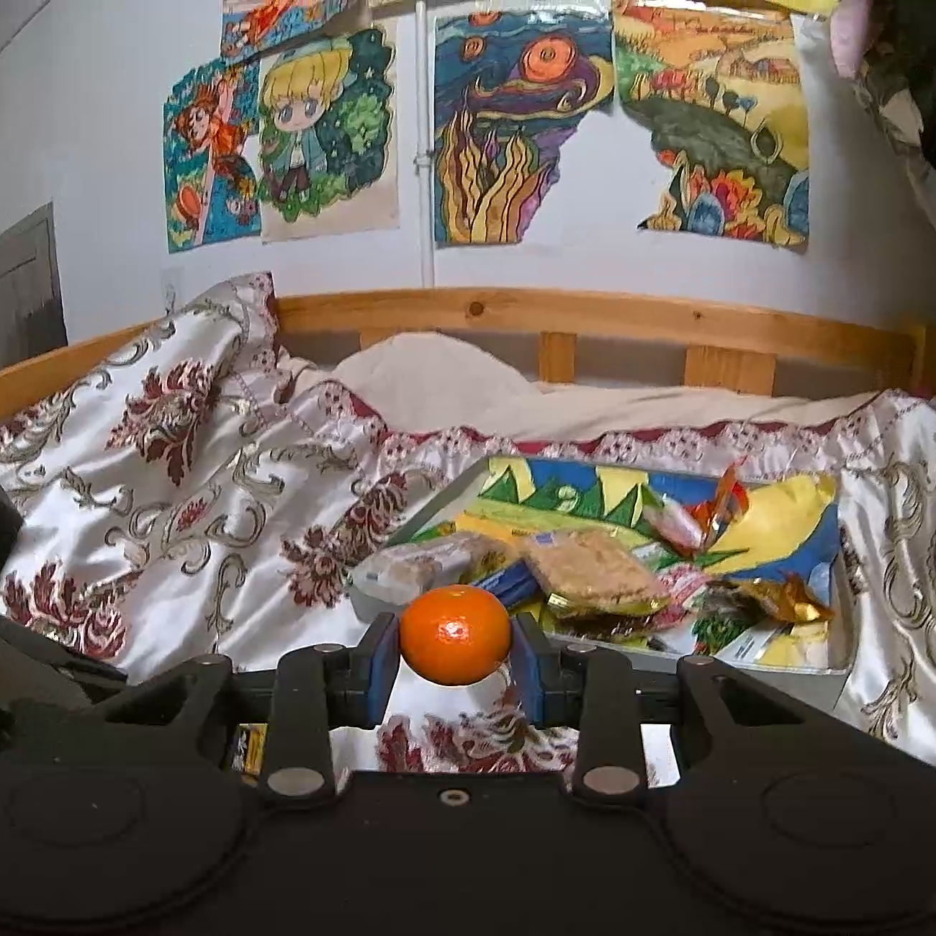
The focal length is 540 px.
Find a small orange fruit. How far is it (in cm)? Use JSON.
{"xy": [454, 631], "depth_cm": 13.0}
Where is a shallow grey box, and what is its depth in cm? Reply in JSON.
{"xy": [818, 687], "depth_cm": 24.0}
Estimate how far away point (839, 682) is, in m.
0.232
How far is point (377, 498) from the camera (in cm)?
52.3
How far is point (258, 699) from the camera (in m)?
0.087
